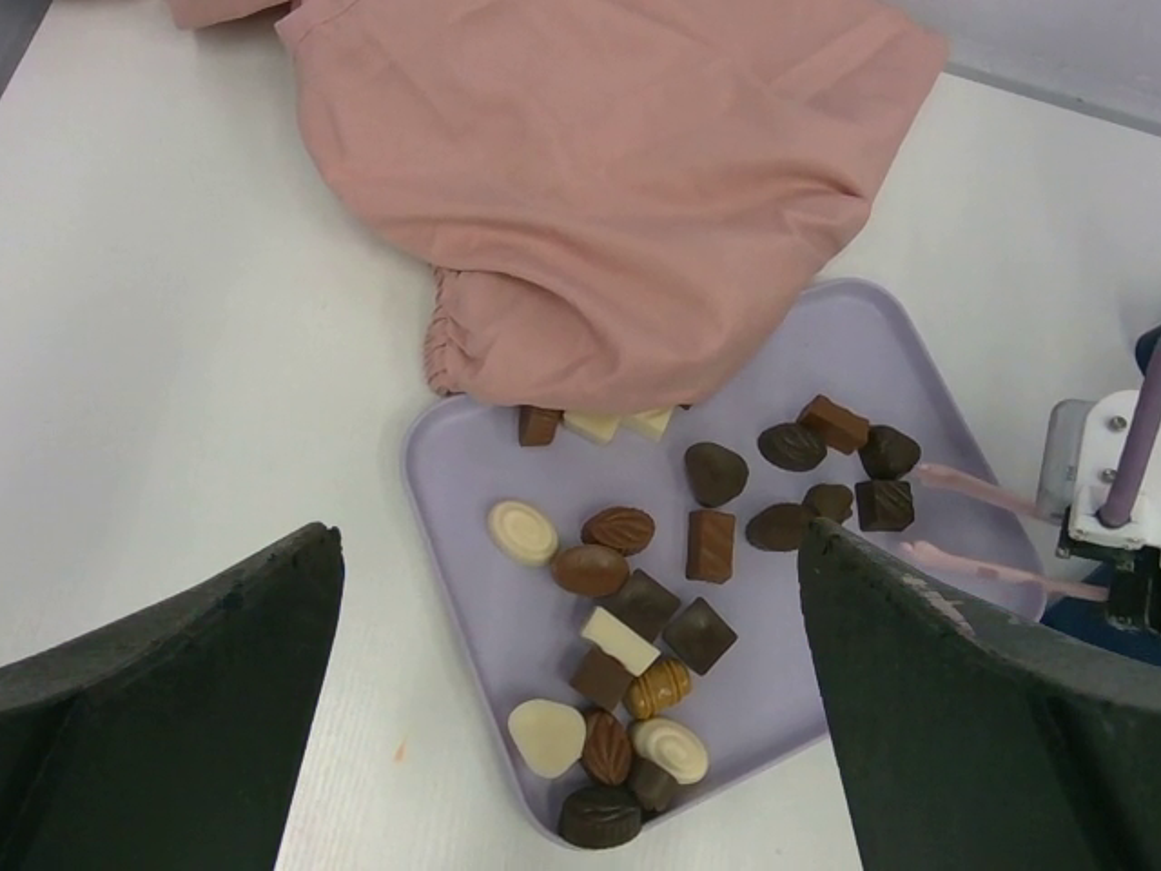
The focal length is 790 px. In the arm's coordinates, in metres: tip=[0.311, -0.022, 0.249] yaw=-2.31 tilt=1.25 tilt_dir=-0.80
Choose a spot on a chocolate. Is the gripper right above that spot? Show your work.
Chocolate: at (697, 636)
Going straight down, the gripper lands at: (486, 655)
Error right in the image ≈ 0.099 m
Error up in the image ≈ 0.008 m
Image right, in the arm's axes = (cos(yaw), sin(yaw)) = (cos(-2.31), sin(-2.31)) = (-0.674, -0.739)
Image up, in the arm's axes = (-sin(yaw), cos(yaw)) = (0.739, -0.674)
Move = error right × image right + error up × image up = 0.099 × (-0.674, -0.739) + 0.008 × (0.739, -0.674) = (-0.061, -0.079) m
New position = tip + move = (0.311, -0.022) + (-0.061, -0.079) = (0.250, -0.101) m
Length of the move = √((-0.061)² + (-0.079)²) = 0.100 m
Lined up (within 0.02 m)? 0.100 ≥ 0.02, so no
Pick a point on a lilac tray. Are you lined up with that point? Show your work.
Lilac tray: at (840, 352)
Going straight down, the gripper lands at: (486, 655)
Error right in the image ≈ 0.202 m
Error up in the image ≈ 0.172 m
Image right, in the arm's axes = (cos(yaw), sin(yaw)) = (cos(-2.31), sin(-2.31)) = (-0.674, -0.739)
Image up, in the arm's axes = (-sin(yaw), cos(yaw)) = (0.739, -0.674)
Move = error right × image right + error up × image up = 0.202 × (-0.674, -0.739) + 0.172 × (0.739, -0.674) = (-0.009, -0.265) m
New position = tip + move = (0.311, -0.022) + (-0.009, -0.265) = (0.302, -0.287) m
Length of the move = √((-0.009)² + (-0.265)²) = 0.265 m
Lined up (within 0.02 m)? 0.265 ≥ 0.02, so no
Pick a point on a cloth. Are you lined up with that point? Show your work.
Cloth: at (621, 155)
Going straight down, the gripper lands at: (486, 655)
Error right in the image ≈ 0.062 m
Error up in the image ≈ 0.257 m
Image right, in the arm's axes = (cos(yaw), sin(yaw)) = (cos(-2.31), sin(-2.31)) = (-0.674, -0.739)
Image up, in the arm's axes = (-sin(yaw), cos(yaw)) = (0.739, -0.674)
Move = error right × image right + error up × image up = 0.062 × (-0.674, -0.739) + 0.257 × (0.739, -0.674) = (0.148, -0.219) m
New position = tip + move = (0.311, -0.022) + (0.148, -0.219) = (0.459, -0.241) m
Length of the move = √(0.148² + (-0.219)²) = 0.264 m
Lined up (within 0.02 m)? 0.264 ≥ 0.02, so no
